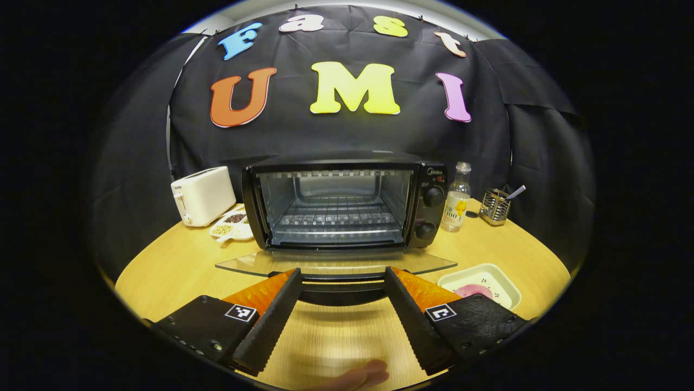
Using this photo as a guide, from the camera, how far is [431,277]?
0.236 m

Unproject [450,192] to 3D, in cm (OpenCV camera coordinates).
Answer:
(24.4, -1.5, 34.6)

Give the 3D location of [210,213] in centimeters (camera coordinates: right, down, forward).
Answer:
(-38.9, 4.9, 39.1)

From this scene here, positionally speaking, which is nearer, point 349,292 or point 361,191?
point 349,292

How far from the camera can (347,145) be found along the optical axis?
574 mm

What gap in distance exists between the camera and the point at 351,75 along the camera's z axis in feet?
1.640

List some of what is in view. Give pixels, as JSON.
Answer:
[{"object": "wooden table", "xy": [179, 261]}, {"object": "glass oven door", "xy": [335, 262]}]

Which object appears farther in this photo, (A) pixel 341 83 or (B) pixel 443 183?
(A) pixel 341 83

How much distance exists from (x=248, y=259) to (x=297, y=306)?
0.532 ft

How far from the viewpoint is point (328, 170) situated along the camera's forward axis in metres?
0.234

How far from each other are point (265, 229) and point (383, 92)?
0.638 m

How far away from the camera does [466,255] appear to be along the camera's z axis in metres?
0.272

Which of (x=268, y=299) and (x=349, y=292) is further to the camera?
(x=349, y=292)

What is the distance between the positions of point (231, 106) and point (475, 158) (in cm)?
108.4

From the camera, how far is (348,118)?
548 millimetres

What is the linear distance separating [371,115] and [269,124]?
0.369m

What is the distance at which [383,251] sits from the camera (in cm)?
29.9

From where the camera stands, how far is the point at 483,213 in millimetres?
400
